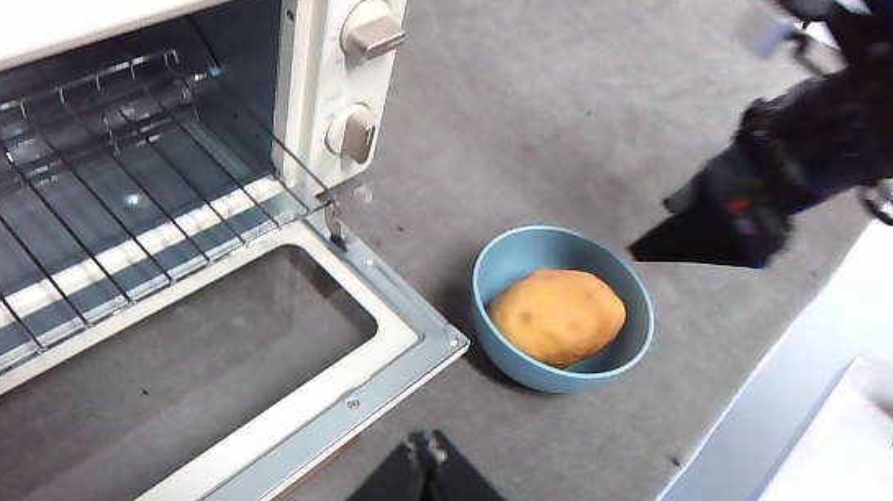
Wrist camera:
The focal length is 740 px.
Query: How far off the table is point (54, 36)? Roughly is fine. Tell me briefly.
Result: It's 21cm up.
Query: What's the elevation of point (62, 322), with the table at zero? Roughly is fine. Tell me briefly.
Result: Its height is 4cm.
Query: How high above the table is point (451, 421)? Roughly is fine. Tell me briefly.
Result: It's 0cm up.
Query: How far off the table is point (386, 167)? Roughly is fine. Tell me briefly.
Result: It's 0cm up.
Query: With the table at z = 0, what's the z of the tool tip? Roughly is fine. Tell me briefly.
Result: I'd estimate 29cm.
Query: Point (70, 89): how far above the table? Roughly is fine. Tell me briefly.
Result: It's 4cm up.
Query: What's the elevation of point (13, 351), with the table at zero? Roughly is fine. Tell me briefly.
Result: Its height is 3cm.
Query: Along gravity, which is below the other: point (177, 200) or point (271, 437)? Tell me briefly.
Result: Point (177, 200) is lower.
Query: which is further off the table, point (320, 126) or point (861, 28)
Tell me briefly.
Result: Point (861, 28) is higher.
